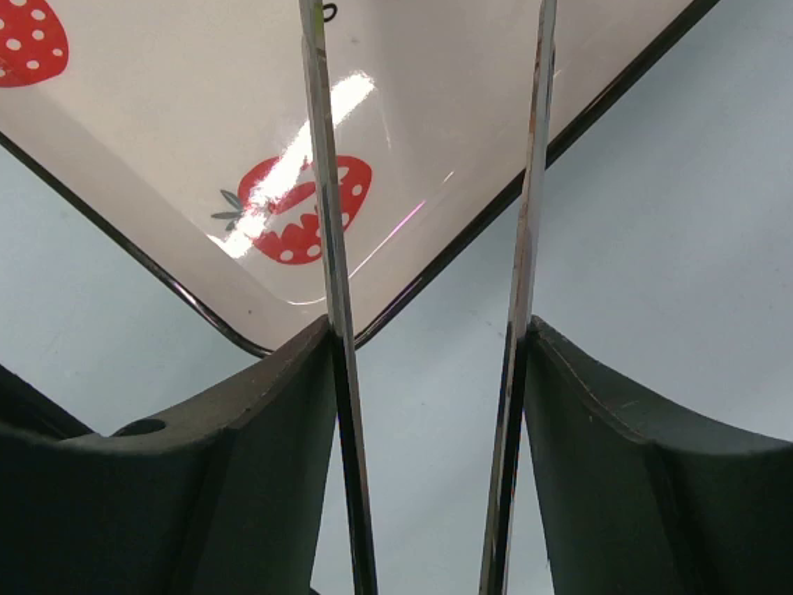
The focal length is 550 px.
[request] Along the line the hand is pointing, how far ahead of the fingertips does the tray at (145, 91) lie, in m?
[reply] 0.112 meters
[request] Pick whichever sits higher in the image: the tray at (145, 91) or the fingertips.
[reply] the tray at (145, 91)
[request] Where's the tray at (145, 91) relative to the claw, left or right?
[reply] left
